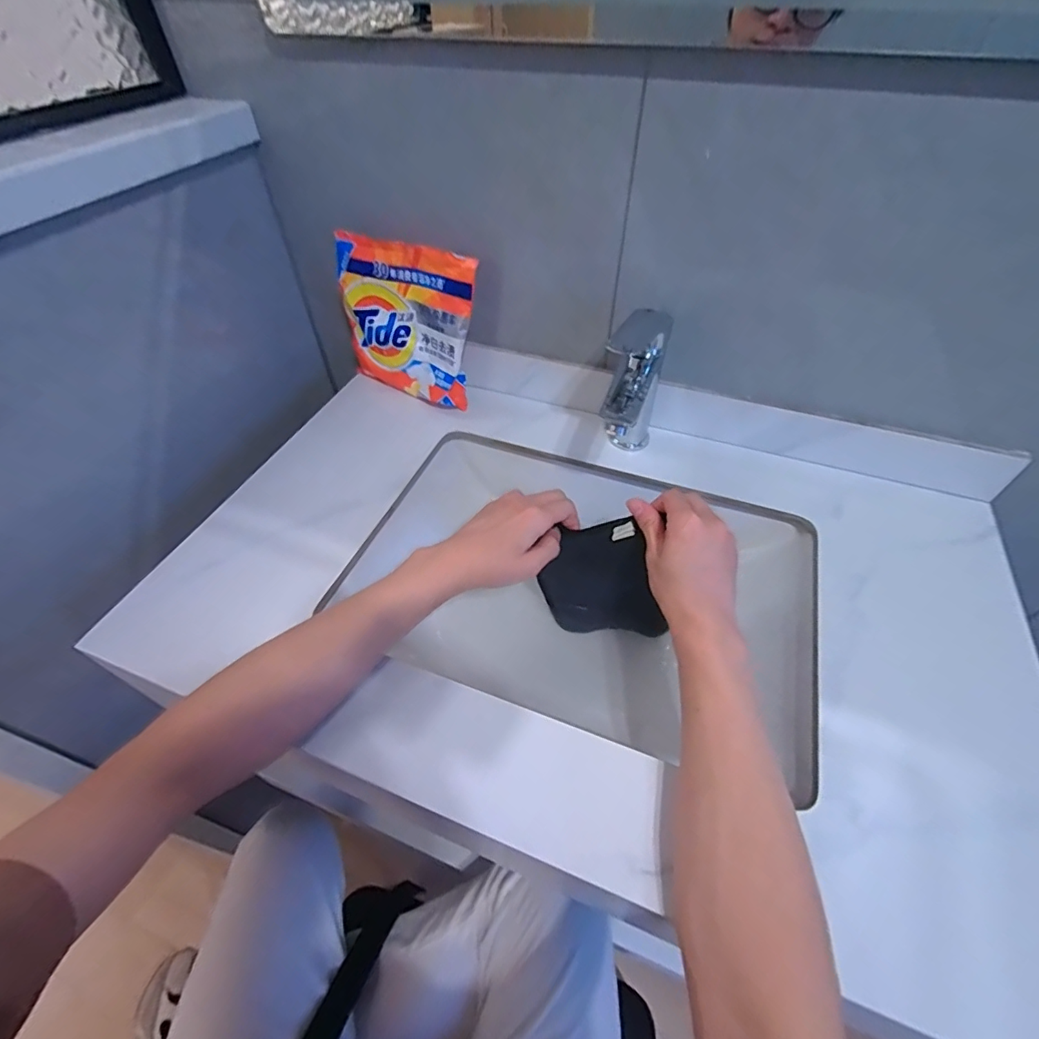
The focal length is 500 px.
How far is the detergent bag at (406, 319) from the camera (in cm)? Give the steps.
Edges: (336, 232), (465, 409)
Actual size: about 27.3 cm
Size in the image = sqrt((465 - 336)^2 + (409 - 232)^2) = 219 px
Distance from the camera = focal length * actual size / size in the image = 500 * 27.3 / 219 = 62.3 cm
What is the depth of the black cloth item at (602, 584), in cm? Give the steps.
Edges: (536, 579), (648, 579)
Actual size: about 11.9 cm
Size in the image = 648 - 536 = 112 px
Distance from the camera = focal length * actual size / size in the image = 500 * 11.9 / 112 = 53.1 cm
